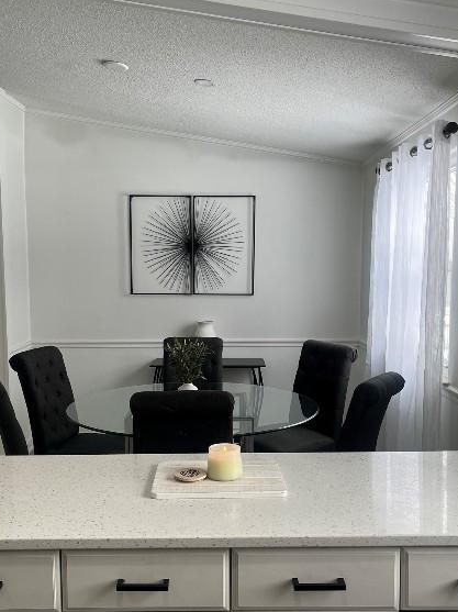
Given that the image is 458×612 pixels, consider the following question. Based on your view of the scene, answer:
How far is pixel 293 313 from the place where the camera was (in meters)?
5.40

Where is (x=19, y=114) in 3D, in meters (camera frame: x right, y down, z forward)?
(-1.73, -1.57, 5.01)

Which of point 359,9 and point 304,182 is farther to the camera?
point 304,182

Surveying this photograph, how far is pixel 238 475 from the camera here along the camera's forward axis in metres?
1.68

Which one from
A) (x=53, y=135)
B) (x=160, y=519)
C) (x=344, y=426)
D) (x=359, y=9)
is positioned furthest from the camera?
(x=53, y=135)

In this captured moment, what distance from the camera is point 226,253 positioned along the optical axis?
532cm

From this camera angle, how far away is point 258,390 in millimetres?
3611

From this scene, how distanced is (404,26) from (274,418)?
5.78 ft

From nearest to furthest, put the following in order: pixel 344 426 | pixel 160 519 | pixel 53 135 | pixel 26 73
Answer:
pixel 160 519 → pixel 344 426 → pixel 26 73 → pixel 53 135

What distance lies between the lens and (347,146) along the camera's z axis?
487cm

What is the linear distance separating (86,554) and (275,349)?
411 cm

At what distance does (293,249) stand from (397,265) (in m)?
1.43

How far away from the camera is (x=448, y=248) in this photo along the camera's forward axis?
134 inches

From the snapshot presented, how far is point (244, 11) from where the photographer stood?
2362mm

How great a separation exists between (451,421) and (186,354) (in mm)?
1527

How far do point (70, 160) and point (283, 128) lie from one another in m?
1.85

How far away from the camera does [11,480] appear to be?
1.72m

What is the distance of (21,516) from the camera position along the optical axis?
145 centimetres

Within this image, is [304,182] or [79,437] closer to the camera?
[79,437]

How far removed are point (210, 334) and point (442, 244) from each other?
2.29 metres

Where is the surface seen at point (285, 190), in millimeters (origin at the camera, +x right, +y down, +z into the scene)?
(486, -1000, 5327)

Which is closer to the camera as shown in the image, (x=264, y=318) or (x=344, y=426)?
(x=344, y=426)

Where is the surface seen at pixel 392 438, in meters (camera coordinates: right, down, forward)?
(1.05, 0.86, 3.90)
